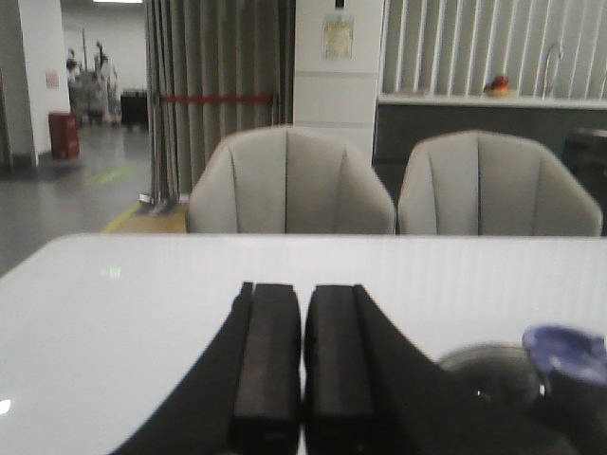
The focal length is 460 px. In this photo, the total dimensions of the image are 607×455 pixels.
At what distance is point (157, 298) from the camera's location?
2.051 feet

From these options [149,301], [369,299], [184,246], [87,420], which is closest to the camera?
[369,299]

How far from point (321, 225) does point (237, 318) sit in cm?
105.7

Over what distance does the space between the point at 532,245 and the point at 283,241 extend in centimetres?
47.0

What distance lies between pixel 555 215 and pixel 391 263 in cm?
59.4

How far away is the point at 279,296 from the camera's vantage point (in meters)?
0.107

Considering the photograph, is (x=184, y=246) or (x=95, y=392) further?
(x=184, y=246)

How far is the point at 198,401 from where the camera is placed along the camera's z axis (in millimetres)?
71

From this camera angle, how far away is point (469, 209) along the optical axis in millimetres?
1198

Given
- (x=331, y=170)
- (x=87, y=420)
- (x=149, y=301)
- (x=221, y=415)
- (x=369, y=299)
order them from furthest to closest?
(x=331, y=170) > (x=149, y=301) > (x=87, y=420) > (x=369, y=299) > (x=221, y=415)

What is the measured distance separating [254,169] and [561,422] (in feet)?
3.040

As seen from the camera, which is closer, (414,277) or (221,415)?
(221,415)

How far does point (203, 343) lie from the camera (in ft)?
1.698

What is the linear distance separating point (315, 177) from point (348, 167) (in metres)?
0.086

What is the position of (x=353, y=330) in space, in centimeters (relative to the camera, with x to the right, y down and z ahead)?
(1.0, 2.6, 9.7)

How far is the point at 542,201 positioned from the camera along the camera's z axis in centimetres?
115.3

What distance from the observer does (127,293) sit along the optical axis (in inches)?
24.99

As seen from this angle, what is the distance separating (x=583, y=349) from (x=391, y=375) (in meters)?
0.272

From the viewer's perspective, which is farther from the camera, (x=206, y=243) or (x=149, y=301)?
(x=206, y=243)

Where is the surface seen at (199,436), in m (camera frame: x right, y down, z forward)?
(-0.014, 0.031, 0.064)

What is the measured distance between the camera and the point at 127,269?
28.03 inches

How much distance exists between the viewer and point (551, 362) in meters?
0.268

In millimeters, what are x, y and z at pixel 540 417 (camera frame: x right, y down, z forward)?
(142, 127, 282)
